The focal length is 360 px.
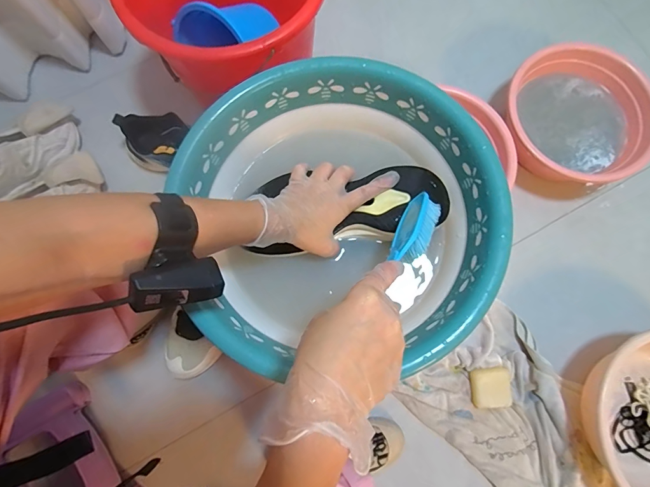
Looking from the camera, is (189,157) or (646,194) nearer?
(189,157)

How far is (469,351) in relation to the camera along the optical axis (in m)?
0.699

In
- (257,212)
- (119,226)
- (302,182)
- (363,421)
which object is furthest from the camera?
(302,182)

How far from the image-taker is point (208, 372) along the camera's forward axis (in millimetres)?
723

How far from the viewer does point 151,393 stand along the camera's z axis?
715 mm

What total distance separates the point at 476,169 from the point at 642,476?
29.01 inches

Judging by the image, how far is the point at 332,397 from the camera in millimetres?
226

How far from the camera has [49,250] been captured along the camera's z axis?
0.234m

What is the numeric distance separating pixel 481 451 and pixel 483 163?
0.561 meters

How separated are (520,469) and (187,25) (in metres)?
1.024

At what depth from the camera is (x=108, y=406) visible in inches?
27.79

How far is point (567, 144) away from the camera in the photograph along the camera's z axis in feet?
2.484

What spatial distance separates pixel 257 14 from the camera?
0.706 m

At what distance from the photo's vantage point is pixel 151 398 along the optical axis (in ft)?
2.339

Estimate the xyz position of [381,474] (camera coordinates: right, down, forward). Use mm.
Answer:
(107, 435, 681)

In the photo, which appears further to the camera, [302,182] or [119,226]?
[302,182]

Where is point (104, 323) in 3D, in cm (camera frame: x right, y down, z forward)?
(-25.2, 9.1, 41.3)

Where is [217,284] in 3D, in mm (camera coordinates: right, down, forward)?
(-92, 35, 308)

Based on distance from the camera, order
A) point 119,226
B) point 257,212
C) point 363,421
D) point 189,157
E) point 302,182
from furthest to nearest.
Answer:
1. point 302,182
2. point 189,157
3. point 257,212
4. point 119,226
5. point 363,421

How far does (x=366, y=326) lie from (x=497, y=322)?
0.583 meters

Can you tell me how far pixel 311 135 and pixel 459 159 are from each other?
0.197m

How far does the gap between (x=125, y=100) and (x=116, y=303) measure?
2.403 feet

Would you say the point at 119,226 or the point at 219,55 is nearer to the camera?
the point at 119,226
